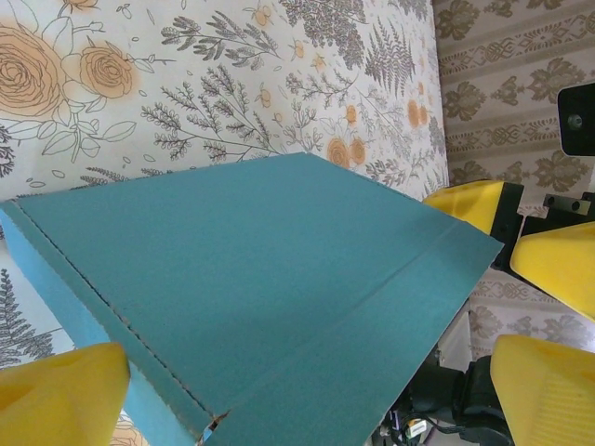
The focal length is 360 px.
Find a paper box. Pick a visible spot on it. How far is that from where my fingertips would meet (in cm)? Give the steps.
Where the fingertips would meet: at (307, 356), depth ≈ 9.4 cm
Paper box: at (275, 295), depth ≈ 12.2 cm
Ahead = object depth - fingertip depth = 12.2 - 9.4 = 2.8 cm
Right of the fingertips ≈ -1.0 cm
Down from the fingertips ≈ -1.0 cm
Straight-line distance = √(ahead² + right² + down²) = √(2.8² + (-1.0)² + (-1.0)²) = 3.1 cm
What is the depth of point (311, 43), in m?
0.332
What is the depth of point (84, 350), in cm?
8.6
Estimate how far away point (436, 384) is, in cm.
43.1
